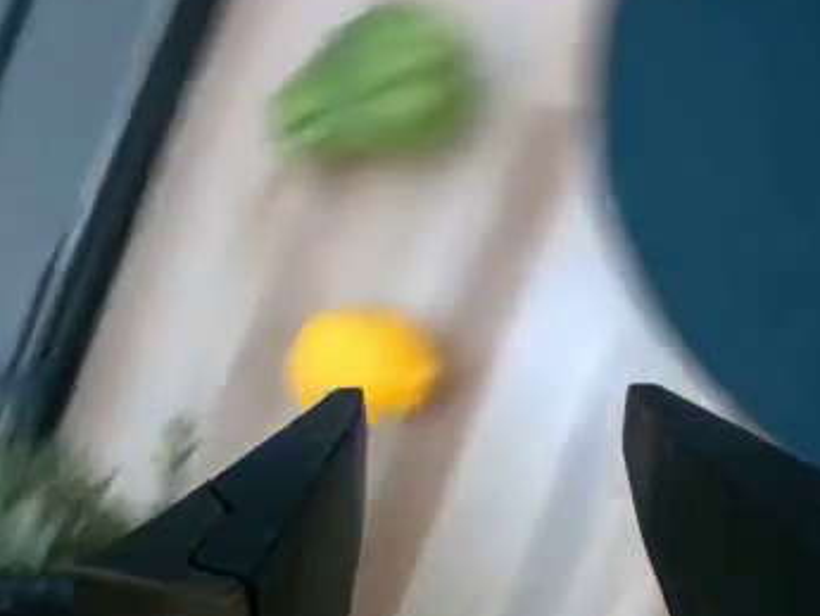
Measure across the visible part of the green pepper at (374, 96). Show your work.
Physical span ~ 6.3 cm
Edges: (367, 10), (379, 152)
Span in pixels = sqrt((379 - 367)**2 + (152 - 10)**2) = 143 px
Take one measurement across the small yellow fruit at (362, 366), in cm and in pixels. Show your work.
Physical span ~ 6.8 cm
Edges: (288, 366), (440, 366)
Span in pixels = 440 - 288 = 152 px
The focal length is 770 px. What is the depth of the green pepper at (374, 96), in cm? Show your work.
Distance = focal length * physical span / span in pixels = 770 * 6.3 / 143 = 33.9 cm
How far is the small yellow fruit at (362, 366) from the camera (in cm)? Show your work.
Distance = focal length * physical span / span in pixels = 770 * 6.8 / 152 = 34.4 cm
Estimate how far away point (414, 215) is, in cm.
37.5
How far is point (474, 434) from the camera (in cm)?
34.8
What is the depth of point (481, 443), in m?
0.346
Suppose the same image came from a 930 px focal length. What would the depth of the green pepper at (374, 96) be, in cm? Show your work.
Distance = focal length * physical span / span in pixels = 930 * 6.3 / 143 = 41.0 cm
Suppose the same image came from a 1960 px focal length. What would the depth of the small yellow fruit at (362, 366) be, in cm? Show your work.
Distance = focal length * physical span / span in pixels = 1960 * 6.8 / 152 = 87.7 cm
